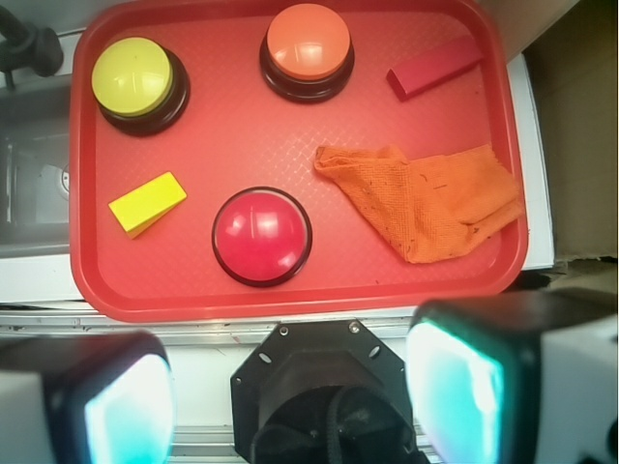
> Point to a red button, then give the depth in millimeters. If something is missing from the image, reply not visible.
(262, 235), 263 mm
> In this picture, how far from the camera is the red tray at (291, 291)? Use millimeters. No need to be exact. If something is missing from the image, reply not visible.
294 mm
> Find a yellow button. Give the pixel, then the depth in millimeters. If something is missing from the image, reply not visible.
(132, 76), 266 mm
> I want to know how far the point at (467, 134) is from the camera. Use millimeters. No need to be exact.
311 mm
